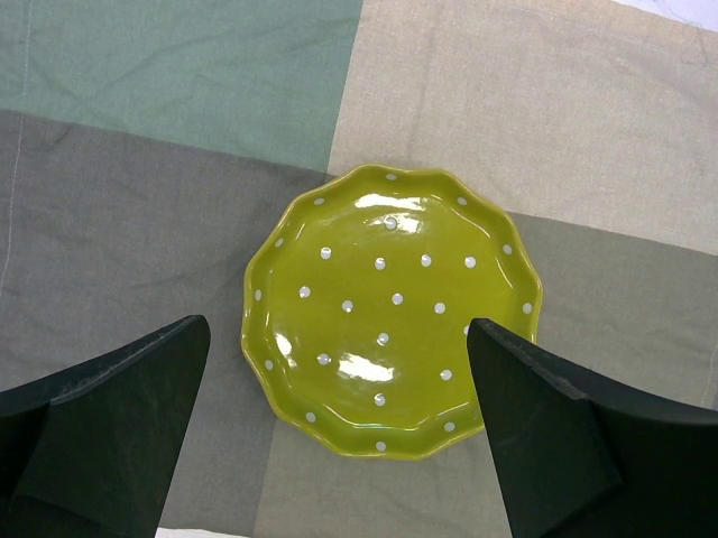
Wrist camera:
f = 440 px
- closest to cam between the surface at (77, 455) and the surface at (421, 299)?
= surface at (77, 455)
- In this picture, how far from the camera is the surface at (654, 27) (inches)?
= 12
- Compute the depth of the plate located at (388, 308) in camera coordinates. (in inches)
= 12
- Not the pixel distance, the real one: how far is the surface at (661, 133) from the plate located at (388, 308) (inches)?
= 9
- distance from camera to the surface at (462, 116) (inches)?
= 12
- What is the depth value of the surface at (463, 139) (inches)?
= 12
